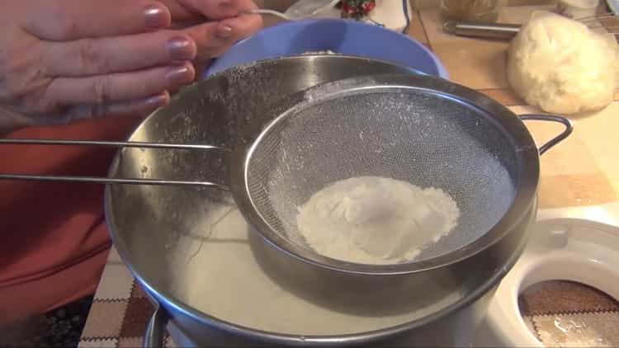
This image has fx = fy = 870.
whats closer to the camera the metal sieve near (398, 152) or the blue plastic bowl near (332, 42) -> That would be the metal sieve.
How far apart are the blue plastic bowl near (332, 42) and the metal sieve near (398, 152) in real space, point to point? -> Approximately 5.7 inches.
